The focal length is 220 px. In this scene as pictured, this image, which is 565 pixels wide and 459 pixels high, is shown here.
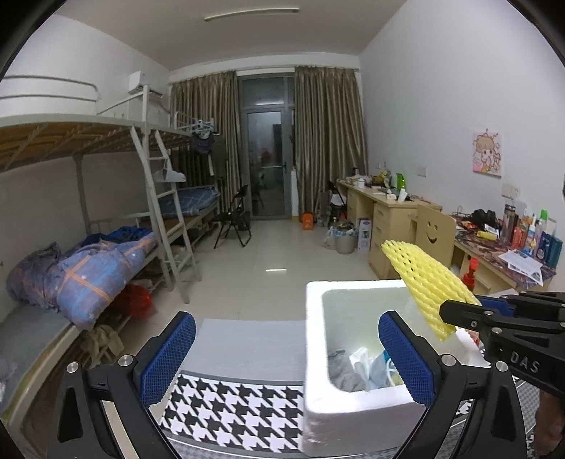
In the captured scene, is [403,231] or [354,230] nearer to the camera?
[403,231]

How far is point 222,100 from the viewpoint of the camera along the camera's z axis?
10.486 feet

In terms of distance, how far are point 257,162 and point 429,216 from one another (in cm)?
313.6

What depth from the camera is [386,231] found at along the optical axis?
1747 mm

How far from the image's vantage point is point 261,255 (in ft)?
8.345

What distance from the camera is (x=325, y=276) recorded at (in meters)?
2.050

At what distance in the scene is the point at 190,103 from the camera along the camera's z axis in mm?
3213

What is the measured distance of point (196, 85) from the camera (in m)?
3.114

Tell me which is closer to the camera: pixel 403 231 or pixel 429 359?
pixel 429 359

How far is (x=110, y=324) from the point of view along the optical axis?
1.098 m

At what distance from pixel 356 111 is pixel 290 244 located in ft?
8.291

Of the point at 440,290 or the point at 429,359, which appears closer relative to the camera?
the point at 429,359

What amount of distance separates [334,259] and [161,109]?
11.983ft

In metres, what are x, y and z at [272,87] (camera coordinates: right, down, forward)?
(-0.176, -2.504, 3.321)

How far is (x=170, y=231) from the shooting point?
63.47 inches

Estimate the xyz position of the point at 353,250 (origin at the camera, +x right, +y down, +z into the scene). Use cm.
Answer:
(85.0, 24.0, 255.4)

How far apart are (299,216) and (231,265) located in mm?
1768

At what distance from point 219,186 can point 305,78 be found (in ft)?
7.752

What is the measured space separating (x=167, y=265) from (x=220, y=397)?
5.903ft

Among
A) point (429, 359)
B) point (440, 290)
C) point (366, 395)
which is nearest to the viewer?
point (429, 359)

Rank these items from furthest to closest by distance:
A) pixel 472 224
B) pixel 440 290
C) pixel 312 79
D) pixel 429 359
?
pixel 312 79 → pixel 472 224 → pixel 440 290 → pixel 429 359

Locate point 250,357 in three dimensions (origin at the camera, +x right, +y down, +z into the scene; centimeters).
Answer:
(-5.6, 22.1, 33.8)

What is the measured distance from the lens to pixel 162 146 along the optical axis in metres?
1.640
